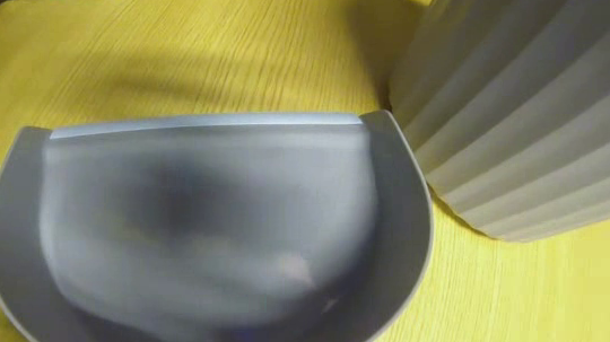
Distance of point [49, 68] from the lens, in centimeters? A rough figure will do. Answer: Maybe 20 centimeters.
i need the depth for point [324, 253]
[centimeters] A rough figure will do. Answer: That's 17 centimeters.
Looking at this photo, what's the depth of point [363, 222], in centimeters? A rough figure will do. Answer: That's 17 centimeters.
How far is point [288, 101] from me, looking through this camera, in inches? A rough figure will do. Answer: Close to 9 inches.
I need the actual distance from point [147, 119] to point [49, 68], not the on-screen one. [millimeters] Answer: My estimate is 123 millimeters.
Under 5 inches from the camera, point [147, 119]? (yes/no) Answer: No
